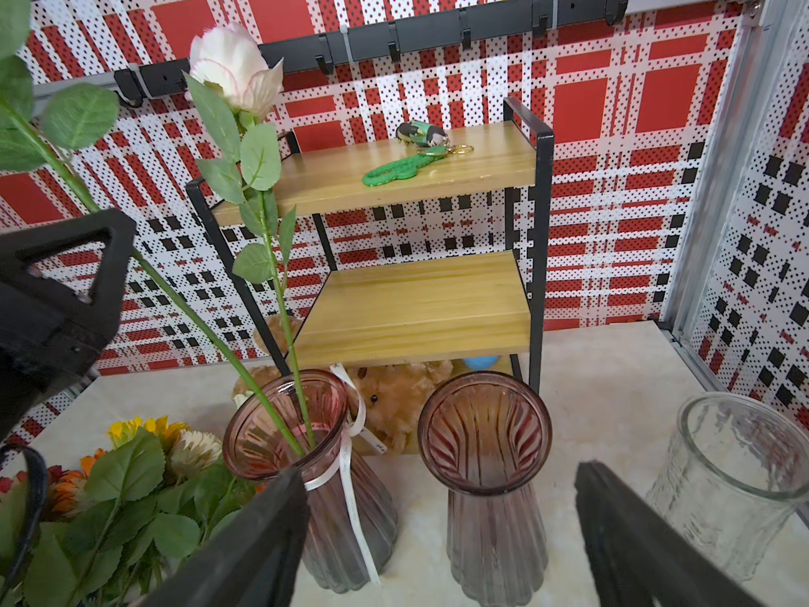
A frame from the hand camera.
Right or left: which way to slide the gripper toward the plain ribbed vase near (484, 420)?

right

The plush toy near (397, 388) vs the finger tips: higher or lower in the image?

higher

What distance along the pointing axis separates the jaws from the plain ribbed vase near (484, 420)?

152mm

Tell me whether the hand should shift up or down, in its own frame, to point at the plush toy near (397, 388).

down

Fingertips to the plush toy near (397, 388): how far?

349mm

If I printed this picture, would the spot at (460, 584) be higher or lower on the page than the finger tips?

lower

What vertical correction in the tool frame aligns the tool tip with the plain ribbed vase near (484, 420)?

127mm down

